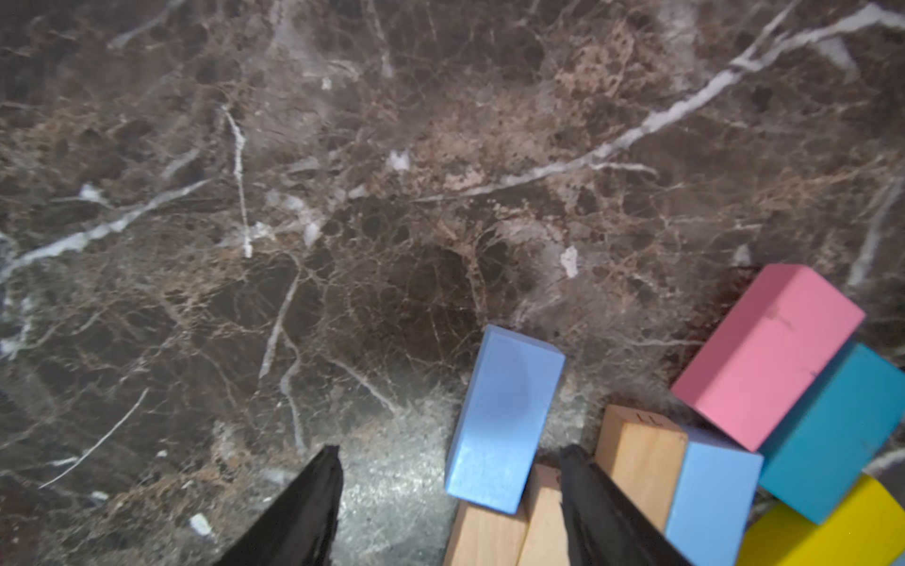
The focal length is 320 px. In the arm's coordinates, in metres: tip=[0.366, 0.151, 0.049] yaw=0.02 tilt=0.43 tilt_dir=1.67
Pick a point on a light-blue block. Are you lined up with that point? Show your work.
Light-blue block: pixel (504, 422)
Where the gripper would land: (453, 421)
Error right in the picture ≈ 0.018 m
Error up in the picture ≈ 0.002 m
Picture right, in the arm's axes = (cos(yaw), sin(yaw)) = (cos(0.02), sin(0.02)) = (1.000, 0.020)
Picture up, in the arm's axes = (-sin(yaw), cos(yaw)) = (-0.020, 1.000)
Move = error right * picture right + error up * picture up = 0.018 * (1.000, 0.020) + 0.002 * (-0.020, 1.000) = (0.018, 0.002) m
Target = tip + move = (0.366, 0.151) + (0.018, 0.002) = (0.384, 0.153) m
Length of the move = sqrt(0.018^2 + 0.002^2) = 0.018 m
Lined up (within 0.02 m)? 0.018 < 0.02, so yes
